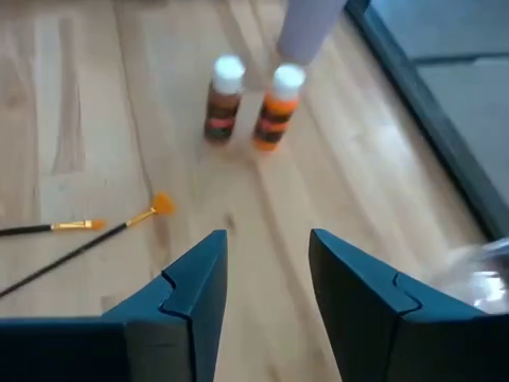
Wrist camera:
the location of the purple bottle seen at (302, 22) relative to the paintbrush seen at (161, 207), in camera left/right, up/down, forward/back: 15.4 cm right, 22.4 cm up and 8.7 cm forward
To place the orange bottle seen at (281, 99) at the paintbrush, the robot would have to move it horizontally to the left in the image.
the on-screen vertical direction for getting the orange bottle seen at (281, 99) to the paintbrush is down
